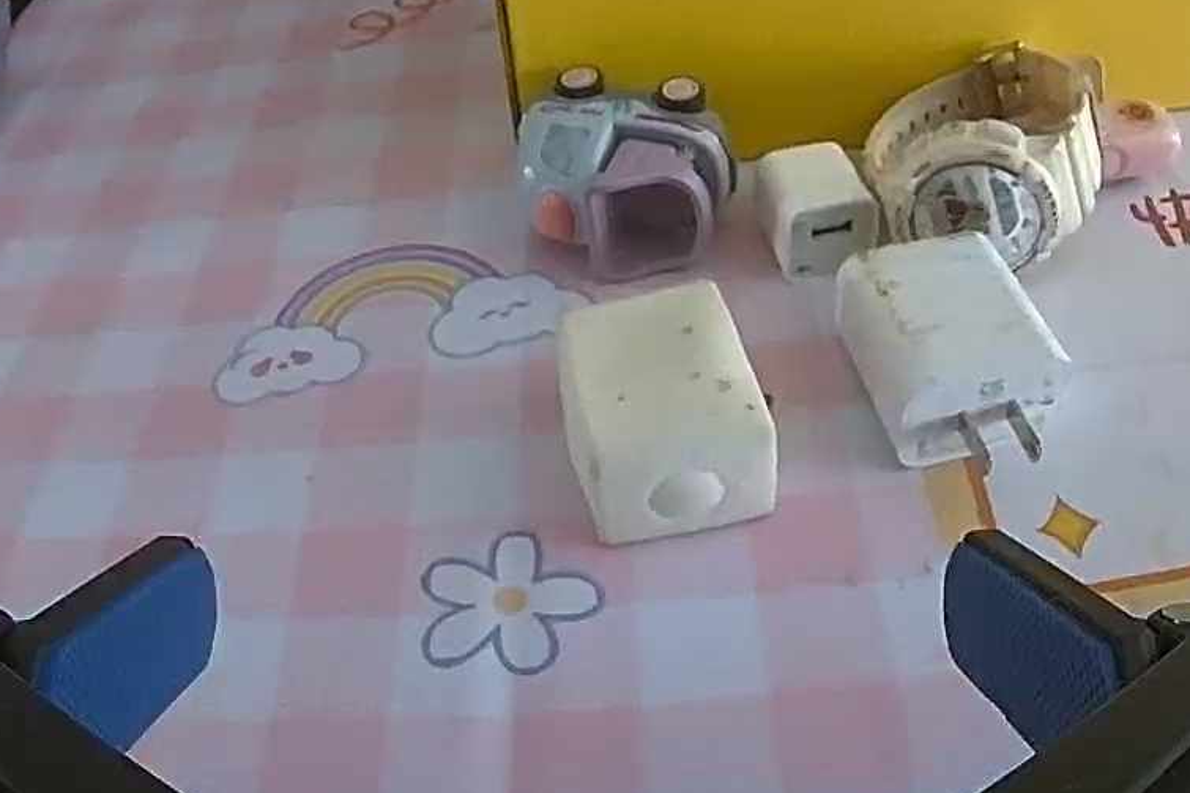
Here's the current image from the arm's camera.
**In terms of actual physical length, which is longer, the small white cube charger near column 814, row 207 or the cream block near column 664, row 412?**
cream block

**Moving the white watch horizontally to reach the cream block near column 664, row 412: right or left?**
left

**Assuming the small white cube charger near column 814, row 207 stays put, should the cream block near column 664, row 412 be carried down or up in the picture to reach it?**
up

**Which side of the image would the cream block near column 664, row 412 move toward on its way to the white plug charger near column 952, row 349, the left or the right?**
right

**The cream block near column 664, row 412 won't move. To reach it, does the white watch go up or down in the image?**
down

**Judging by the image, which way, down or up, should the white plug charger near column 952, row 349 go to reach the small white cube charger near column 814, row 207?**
up

